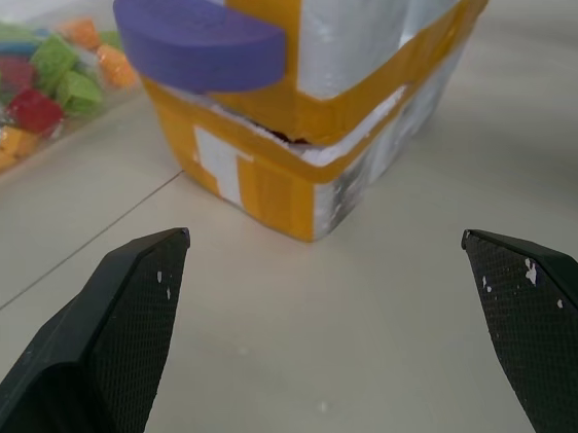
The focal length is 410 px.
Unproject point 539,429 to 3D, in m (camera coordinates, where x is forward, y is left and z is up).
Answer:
(0.073, -0.045, -0.039)

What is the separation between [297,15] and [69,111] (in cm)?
30.7

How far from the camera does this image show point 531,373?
0.075 m

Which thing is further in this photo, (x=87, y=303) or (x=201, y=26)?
(x=201, y=26)

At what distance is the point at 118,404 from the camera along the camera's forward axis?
0.210ft

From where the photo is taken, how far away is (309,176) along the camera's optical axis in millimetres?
253

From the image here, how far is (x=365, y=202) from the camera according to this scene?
1.158 feet

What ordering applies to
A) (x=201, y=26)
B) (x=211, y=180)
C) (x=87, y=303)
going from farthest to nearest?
(x=211, y=180)
(x=201, y=26)
(x=87, y=303)

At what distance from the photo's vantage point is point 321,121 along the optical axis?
0.217 meters

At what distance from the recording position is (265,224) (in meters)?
0.337

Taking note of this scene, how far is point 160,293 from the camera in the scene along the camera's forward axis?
0.271 ft

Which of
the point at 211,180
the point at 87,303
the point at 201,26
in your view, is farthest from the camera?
the point at 211,180

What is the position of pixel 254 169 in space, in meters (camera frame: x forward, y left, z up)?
(0.281, 0.024, 0.033)

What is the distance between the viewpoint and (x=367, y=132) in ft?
0.905

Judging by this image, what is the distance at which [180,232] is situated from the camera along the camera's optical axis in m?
0.099

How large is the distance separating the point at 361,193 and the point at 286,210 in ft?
0.261

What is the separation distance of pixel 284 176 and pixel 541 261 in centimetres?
20.1

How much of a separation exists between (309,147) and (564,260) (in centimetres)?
17.7

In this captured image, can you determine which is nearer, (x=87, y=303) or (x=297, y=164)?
(x=87, y=303)

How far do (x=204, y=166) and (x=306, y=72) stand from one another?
15.1cm

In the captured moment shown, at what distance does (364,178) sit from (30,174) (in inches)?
11.98

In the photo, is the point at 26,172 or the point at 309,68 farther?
the point at 26,172

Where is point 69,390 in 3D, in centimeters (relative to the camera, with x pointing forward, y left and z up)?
(5.7, 3.1, -2.5)
